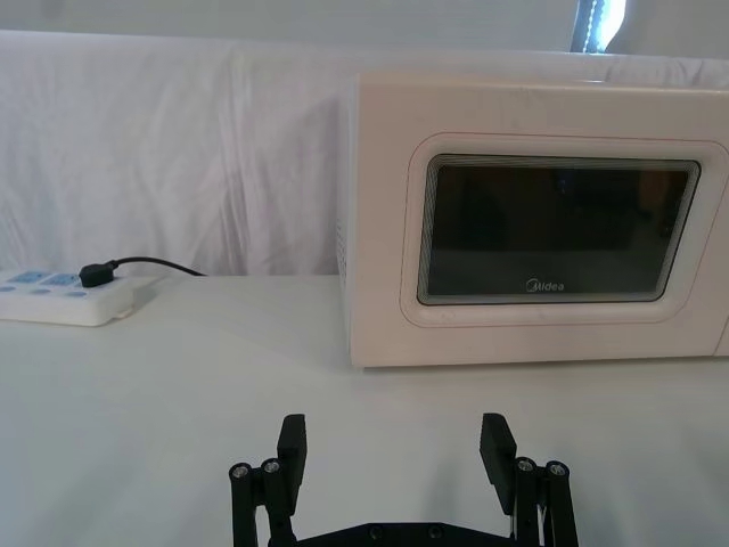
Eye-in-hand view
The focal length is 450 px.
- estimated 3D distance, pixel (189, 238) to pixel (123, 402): 34.6 cm
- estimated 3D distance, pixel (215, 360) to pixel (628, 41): 96.0 cm
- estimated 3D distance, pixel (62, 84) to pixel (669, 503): 76.7 cm
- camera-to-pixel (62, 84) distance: 58.0 cm
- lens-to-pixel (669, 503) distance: 28.7 cm
